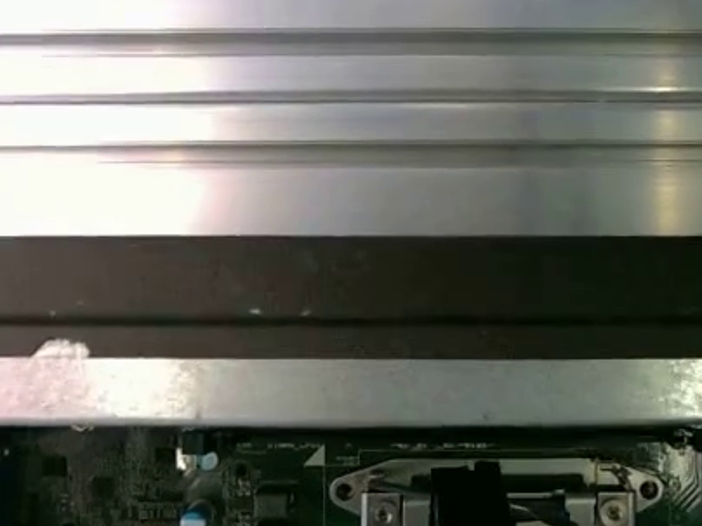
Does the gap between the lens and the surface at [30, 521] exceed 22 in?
no
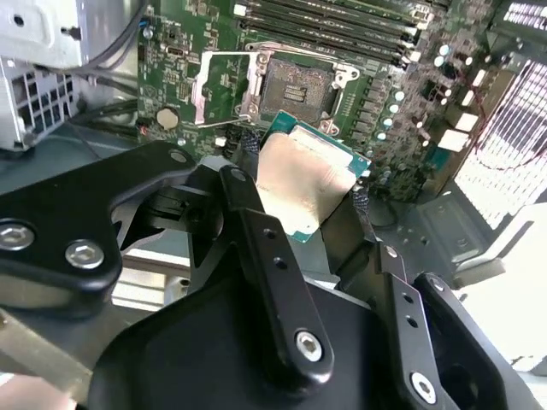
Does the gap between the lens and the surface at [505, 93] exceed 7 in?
yes
